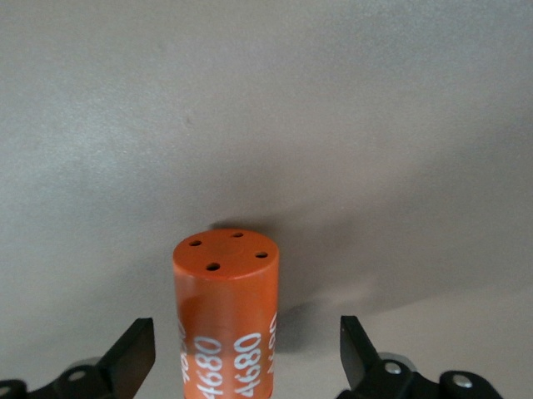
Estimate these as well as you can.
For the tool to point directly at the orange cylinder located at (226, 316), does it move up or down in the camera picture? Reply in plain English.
Move up in the image.

